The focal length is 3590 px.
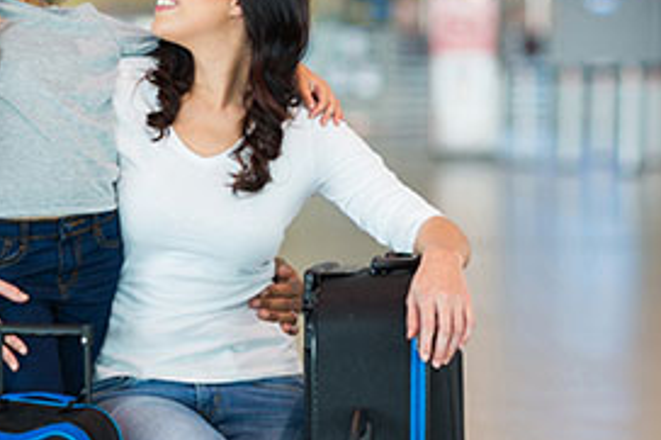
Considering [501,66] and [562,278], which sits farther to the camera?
[501,66]

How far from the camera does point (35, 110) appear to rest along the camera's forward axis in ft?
17.3

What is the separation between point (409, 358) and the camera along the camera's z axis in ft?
16.7

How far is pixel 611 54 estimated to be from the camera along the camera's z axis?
120 ft

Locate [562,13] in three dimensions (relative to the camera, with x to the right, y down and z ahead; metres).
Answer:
(2.37, -2.11, 36.81)

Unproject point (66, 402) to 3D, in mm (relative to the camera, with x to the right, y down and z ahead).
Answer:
(-374, 258, 5085)

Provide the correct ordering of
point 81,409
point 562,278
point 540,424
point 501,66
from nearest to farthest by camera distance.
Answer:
1. point 81,409
2. point 540,424
3. point 562,278
4. point 501,66

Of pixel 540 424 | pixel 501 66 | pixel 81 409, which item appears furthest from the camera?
pixel 501 66

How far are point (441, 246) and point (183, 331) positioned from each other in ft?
1.51

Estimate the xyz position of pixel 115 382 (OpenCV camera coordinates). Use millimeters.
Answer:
(-328, 248, 5470)

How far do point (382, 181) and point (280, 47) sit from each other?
27 centimetres

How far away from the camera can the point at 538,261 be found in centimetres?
1690

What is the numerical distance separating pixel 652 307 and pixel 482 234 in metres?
5.74

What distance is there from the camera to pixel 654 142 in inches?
1346

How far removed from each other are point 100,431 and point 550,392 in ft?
17.9

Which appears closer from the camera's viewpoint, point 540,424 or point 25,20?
point 25,20

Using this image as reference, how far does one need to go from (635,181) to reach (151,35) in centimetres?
2326

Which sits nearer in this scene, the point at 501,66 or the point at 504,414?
the point at 504,414

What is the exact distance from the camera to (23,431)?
16.3 feet

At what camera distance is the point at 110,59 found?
5.45m

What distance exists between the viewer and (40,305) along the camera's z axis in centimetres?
530

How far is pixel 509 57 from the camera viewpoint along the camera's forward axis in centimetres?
3991

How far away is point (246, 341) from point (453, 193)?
2029 cm
